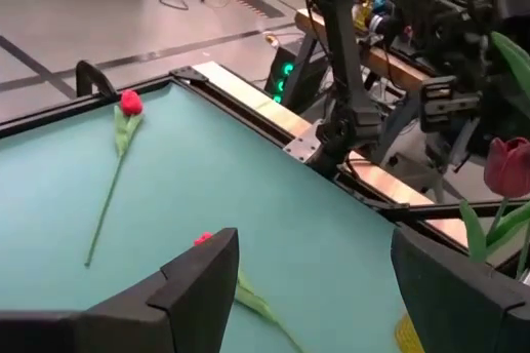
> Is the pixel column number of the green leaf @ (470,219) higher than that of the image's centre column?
yes
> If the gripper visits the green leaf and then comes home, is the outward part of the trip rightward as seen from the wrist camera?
yes
